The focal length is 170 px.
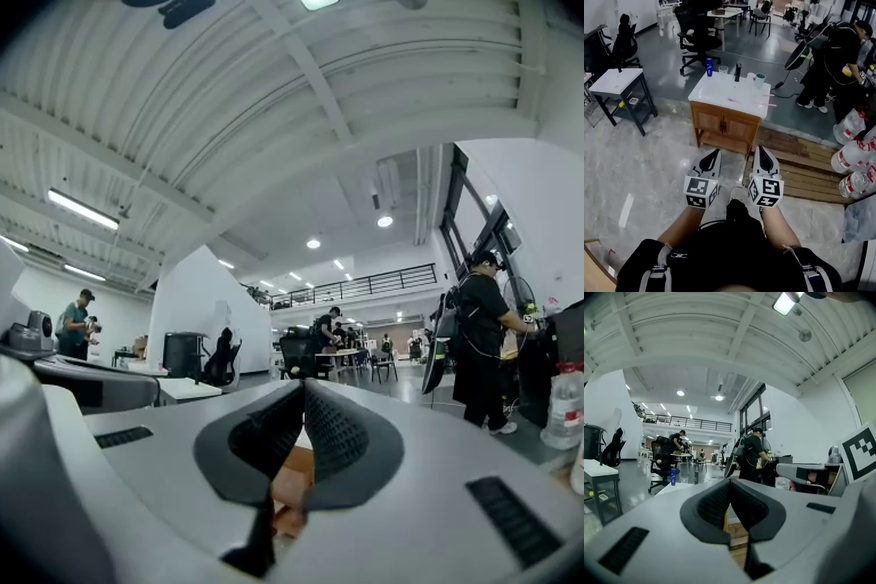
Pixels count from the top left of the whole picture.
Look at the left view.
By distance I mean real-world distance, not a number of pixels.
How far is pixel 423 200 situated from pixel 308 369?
5.650m

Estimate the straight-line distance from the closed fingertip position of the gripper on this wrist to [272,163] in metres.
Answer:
2.025

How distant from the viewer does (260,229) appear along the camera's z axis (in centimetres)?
713.2

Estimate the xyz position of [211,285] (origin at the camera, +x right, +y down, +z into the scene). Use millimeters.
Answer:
(-2021, -160, 4169)

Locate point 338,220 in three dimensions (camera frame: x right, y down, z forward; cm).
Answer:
(182.7, -288.4, 651.0)

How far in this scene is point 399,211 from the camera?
209.11 inches

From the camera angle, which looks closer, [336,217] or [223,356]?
[223,356]

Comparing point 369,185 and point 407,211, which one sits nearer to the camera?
point 369,185

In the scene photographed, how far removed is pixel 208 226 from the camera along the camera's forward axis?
223.0 centimetres

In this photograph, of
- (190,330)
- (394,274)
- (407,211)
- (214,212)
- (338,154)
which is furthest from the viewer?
(394,274)

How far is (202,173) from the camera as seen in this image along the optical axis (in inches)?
64.55

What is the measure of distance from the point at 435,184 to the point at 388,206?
6.125 ft

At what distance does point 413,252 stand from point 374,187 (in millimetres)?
3435

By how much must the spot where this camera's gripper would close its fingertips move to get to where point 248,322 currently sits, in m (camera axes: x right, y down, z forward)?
(-1.401, 0.901, 5.282)

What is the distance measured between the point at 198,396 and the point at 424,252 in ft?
26.205

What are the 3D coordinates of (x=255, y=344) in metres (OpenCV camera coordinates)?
(-1.243, 1.755, 5.563)

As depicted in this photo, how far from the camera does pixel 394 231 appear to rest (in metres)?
6.167

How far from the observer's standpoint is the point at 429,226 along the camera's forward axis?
4.890 metres

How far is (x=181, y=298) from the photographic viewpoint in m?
3.235

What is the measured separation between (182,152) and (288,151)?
108.8 centimetres

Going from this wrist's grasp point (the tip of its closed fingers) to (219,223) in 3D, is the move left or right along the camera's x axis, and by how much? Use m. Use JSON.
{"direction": "left", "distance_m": 0.968}

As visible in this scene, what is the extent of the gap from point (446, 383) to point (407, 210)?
5.744m

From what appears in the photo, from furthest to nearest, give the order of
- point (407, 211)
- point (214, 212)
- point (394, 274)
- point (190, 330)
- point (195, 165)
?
point (394, 274) > point (407, 211) > point (190, 330) > point (214, 212) > point (195, 165)

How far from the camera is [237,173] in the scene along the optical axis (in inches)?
65.60

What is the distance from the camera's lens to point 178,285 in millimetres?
3224

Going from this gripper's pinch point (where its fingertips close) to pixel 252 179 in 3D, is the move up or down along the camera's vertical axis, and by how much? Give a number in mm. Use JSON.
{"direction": "up", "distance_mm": 1323}

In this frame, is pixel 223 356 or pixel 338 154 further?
pixel 223 356
